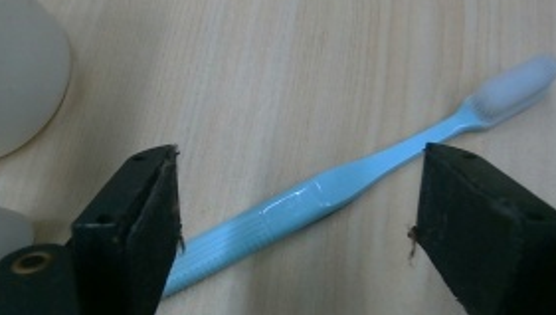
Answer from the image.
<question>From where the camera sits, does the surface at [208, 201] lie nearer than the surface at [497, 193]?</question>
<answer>No</answer>
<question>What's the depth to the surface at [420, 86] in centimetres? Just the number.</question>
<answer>14.7</answer>
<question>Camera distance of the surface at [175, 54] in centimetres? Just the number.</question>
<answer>16.1</answer>
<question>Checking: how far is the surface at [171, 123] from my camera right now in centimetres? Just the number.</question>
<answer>15.2</answer>
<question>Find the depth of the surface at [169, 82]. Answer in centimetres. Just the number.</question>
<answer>15.8</answer>
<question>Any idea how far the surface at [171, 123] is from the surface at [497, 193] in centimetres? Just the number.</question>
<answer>11.0</answer>
